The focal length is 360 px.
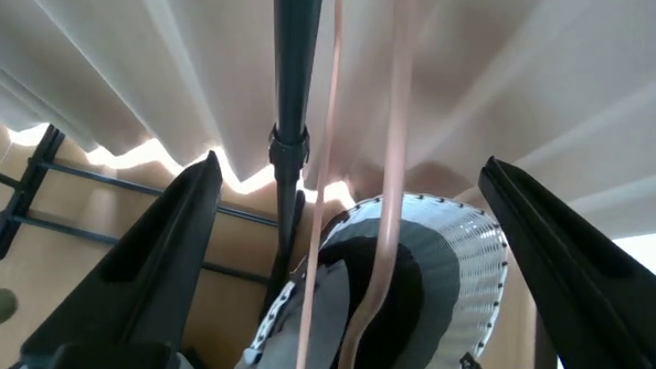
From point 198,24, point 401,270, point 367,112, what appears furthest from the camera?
point 401,270

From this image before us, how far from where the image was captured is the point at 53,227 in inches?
37.00

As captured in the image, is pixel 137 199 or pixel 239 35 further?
pixel 137 199

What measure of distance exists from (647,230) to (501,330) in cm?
50.7

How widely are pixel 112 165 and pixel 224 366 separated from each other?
628mm

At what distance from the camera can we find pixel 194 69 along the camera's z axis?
0.615 m

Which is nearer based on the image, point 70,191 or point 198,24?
point 198,24

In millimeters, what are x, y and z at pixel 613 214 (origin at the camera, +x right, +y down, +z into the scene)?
(620, 66, 772)

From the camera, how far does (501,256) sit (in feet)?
2.169

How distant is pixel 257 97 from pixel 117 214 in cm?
56.4

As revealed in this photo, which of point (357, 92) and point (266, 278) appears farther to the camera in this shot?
point (266, 278)

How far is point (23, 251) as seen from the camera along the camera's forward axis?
3.022 ft

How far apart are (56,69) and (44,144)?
0.459m

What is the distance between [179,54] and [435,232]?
0.617 m

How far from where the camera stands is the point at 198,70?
2.035 feet

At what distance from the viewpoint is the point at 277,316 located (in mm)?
567

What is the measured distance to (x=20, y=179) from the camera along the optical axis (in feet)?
3.143

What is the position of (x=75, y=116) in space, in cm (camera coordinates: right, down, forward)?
(-58.9, -15.9, 83.1)

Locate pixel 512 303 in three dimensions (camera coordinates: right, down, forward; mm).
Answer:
(578, 371, 1115)

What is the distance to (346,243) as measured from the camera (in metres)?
0.936

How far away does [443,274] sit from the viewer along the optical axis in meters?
0.807

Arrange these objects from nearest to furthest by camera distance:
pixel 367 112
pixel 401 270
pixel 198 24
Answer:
1. pixel 198 24
2. pixel 367 112
3. pixel 401 270

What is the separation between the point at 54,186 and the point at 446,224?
1.018m
